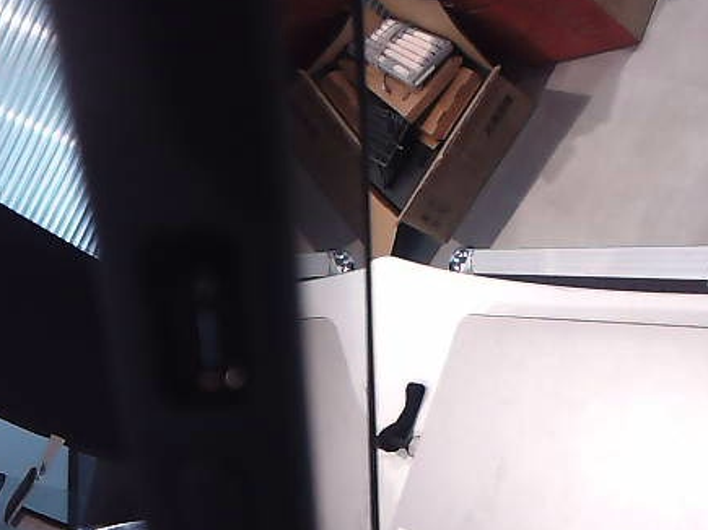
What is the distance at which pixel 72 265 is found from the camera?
1575 mm

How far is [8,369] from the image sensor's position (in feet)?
4.48

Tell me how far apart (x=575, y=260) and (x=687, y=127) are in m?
0.78

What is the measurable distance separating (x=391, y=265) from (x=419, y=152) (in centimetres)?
124.9

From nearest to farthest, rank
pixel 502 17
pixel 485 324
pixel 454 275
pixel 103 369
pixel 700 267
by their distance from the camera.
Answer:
pixel 485 324, pixel 454 275, pixel 700 267, pixel 103 369, pixel 502 17

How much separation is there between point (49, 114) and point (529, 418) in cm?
194.7

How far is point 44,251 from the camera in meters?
1.54

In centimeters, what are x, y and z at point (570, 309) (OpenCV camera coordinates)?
(11.3, 2.3, 38.0)

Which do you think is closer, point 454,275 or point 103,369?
point 454,275

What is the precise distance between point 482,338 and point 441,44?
1.46 meters

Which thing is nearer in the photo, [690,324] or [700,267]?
[690,324]

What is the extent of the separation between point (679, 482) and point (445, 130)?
1504mm

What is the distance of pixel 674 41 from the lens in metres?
1.43

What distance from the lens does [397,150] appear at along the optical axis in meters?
1.81

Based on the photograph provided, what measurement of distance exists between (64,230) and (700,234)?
1.68 m

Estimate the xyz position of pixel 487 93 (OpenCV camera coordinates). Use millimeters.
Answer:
(299, -383, 1664)

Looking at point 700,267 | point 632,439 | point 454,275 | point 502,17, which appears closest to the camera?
point 632,439

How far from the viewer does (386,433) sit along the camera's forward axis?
1.568 ft

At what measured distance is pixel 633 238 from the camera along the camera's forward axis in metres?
1.30

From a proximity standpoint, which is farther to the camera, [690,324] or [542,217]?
[542,217]

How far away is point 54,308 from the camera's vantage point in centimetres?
149.0

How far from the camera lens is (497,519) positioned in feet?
1.16

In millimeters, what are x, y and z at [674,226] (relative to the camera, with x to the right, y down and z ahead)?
(547, -66, 1238)
